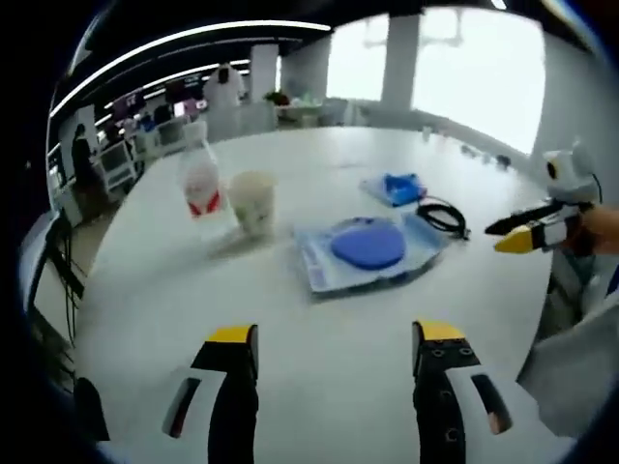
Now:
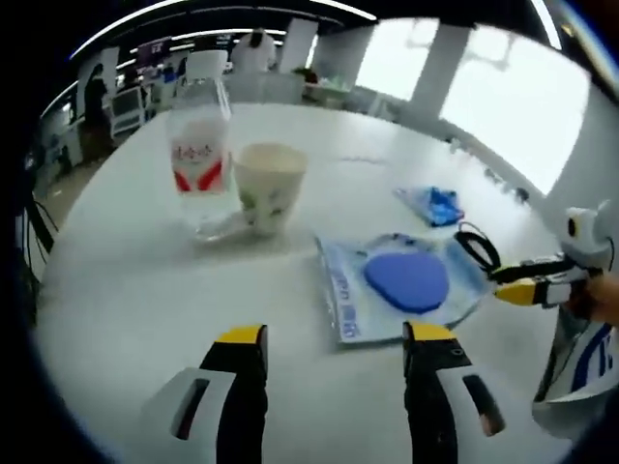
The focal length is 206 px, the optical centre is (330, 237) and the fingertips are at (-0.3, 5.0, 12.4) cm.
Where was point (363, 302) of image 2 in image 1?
[330, 266]
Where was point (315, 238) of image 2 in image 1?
[292, 230]
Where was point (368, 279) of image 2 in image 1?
[335, 252]
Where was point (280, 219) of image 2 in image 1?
[265, 223]
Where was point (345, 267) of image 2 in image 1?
[314, 244]
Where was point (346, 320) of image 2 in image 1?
[315, 277]
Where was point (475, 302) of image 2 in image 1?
[433, 255]
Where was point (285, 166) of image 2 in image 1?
[260, 183]
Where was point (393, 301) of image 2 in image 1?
[355, 263]
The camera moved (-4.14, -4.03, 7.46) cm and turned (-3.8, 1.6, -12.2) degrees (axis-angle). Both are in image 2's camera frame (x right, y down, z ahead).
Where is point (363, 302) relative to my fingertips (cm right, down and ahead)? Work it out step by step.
Match in image 1: (330, 266)
Lens distortion: small
Corrected for the turn = (330, 266) rotated by (3.8, -1.6, 12.2) degrees = (320, 251)
Shift in y = 251 - 302 = -51 px
Pixels from centre = 251 - 237 = 14 px
Depth = (focal length · move down - pixels from centre · move ahead) / shift = (206 · (-4.03) - 14 · 7.46) / (-51) = (-830.18 - 104.44) / (-51) = -934.62 / (-51) = 18.3 cm
Right of the camera ≈ 3.1 cm
Down from the camera ≈ 6.0 cm
Offset = (right, down, depth) - fingertips = (3.1, 6.0, 18.3) - (-0.3, 5.0, 12.4) = (3.4, 1.0, 5.9) cm
Between the fingers? no
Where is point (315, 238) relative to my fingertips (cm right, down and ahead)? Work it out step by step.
Match in image 1: (292, 230)
Lens distortion: small
Corrected for the turn = (292, 230) rotated by (3.8, -1.6, 12.2) degrees = (290, 208)
Shift in y = 208 - 238 = -30 px
Pixels from centre = 208 - 237 = -29 px
Depth = (focal length · move down - pixels from centre · move ahead) / shift = (206 · (-4.03) - (-29) · 7.46) / (-30) = (-830.18 - (-216.34)) / (-30) = -613.84 / (-30) = 20.5 cm
Right of the camera = (x - centre x) · depth / focal length = (315 - 330) · 20.5 / 206 = -1.5 cm
Down from the camera = (y - centre y) · depth / focal length = (238 - 237) · 20.5 / 206 = 0.1 cm
Offset = (right, down, depth) - fingertips = (-1.5, 0.1, 20.5) - (-0.3, 5.0, 12.4) = (-1.2, -4.9, 8.1) cm
Between the fingers? no
